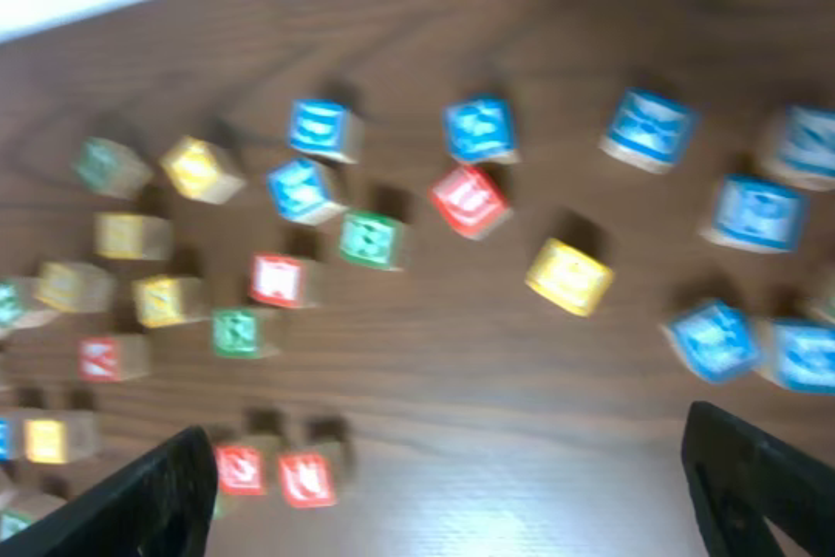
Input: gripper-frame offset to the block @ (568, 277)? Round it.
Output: Right by 7cm; down by 4cm; forward by 18cm
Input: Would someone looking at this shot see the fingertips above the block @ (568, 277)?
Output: No
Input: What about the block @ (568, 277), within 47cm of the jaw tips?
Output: Yes
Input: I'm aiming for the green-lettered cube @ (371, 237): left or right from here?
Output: Left
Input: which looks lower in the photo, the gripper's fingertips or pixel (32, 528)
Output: Pixel (32, 528)
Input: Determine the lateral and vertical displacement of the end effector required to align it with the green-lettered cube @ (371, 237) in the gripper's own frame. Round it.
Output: Left by 4cm; down by 3cm
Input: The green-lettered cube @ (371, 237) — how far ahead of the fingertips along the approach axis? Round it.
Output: 21cm
